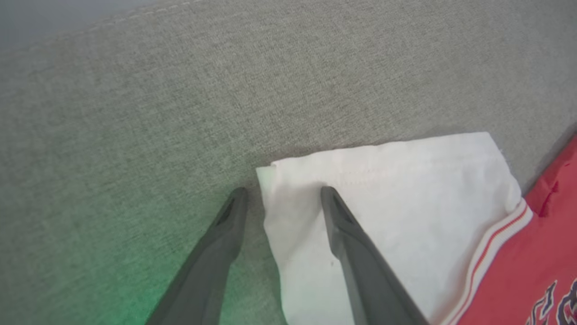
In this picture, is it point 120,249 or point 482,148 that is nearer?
point 120,249

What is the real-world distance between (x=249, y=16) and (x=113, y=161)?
0.314 feet

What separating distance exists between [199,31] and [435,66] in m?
0.151

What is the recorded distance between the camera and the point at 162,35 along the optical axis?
10.3cm

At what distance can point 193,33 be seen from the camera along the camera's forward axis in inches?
4.22

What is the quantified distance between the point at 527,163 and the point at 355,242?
197 mm

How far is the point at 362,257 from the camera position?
0.224 feet

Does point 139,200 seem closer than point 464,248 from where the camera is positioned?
Yes

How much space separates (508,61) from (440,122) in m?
0.110

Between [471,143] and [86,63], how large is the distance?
211mm

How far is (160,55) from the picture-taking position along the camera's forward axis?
101 millimetres

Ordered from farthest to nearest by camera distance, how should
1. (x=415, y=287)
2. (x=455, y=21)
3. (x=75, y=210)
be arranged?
(x=455, y=21)
(x=415, y=287)
(x=75, y=210)

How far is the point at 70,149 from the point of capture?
8.5 cm

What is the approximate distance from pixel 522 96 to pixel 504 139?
5.2 centimetres

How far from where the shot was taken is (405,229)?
4.69 inches

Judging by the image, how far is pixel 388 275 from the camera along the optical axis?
0.062 m

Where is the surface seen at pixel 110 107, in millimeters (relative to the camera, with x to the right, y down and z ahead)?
(-75, -19, 92)

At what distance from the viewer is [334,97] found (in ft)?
0.405

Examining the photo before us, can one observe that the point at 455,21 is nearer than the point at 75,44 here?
No

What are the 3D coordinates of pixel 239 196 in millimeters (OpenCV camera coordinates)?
(-20, 18, 93)

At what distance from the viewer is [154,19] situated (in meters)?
0.101

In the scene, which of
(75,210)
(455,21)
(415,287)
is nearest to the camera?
(75,210)

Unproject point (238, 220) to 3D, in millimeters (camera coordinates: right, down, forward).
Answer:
(-19, 26, 83)
